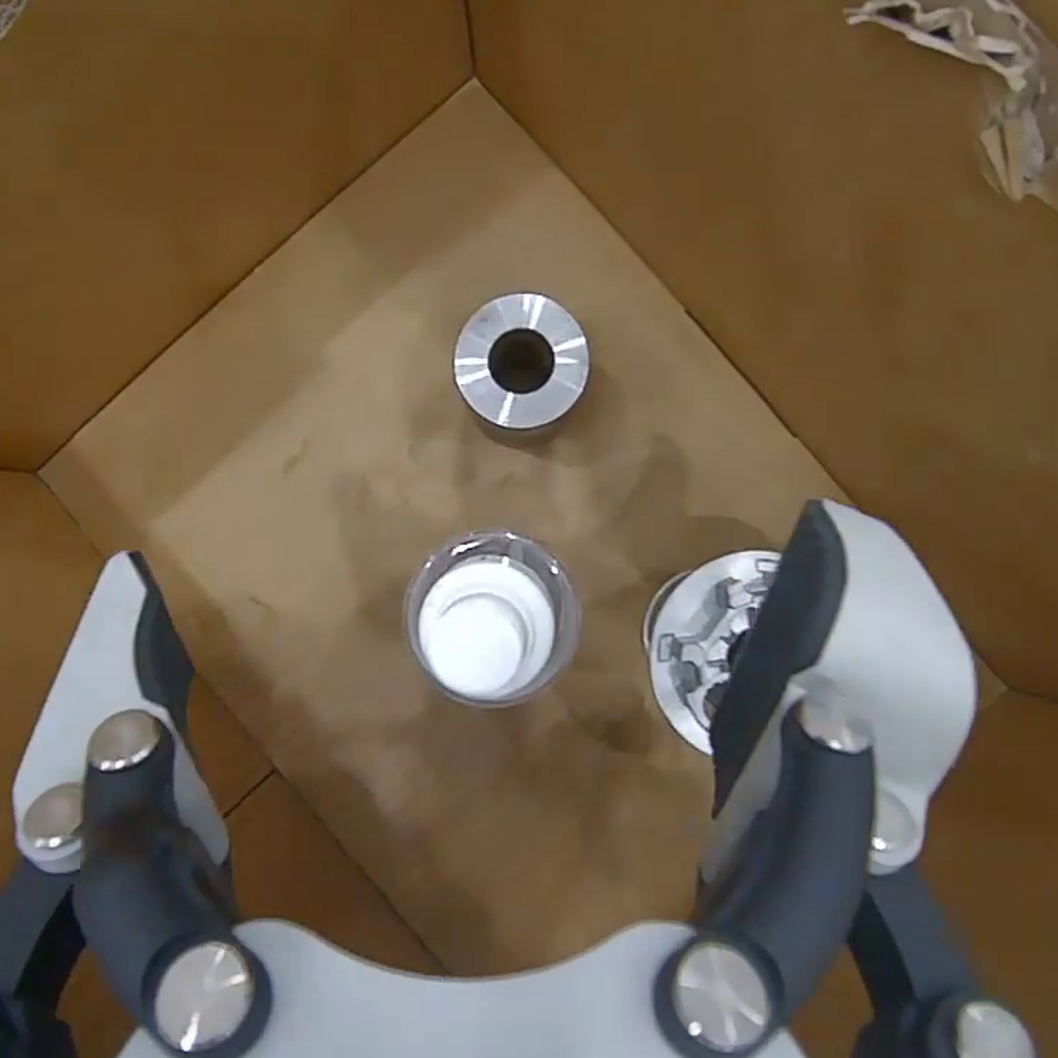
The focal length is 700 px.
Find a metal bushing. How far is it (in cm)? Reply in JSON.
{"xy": [519, 359], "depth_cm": 21.4}
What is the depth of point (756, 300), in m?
0.200
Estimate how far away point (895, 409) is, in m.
0.179
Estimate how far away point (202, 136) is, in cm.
18.4
